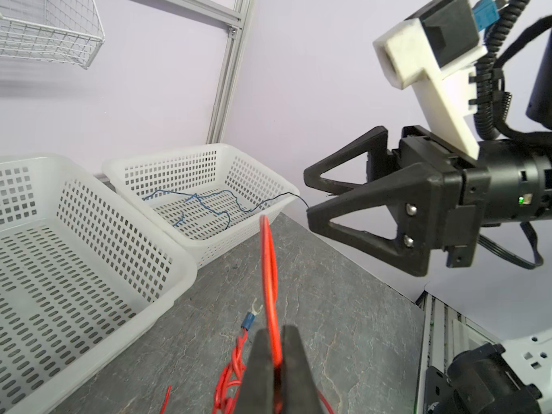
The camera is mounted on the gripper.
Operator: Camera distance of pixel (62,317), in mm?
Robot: 350 mm
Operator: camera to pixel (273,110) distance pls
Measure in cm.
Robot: 76.2 cm
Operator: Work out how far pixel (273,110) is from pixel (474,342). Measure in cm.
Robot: 69.3 cm
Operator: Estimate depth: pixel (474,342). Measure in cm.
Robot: 59.8 cm
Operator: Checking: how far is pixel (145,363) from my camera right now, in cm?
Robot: 34.9 cm
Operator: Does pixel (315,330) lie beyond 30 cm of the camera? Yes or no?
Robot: yes
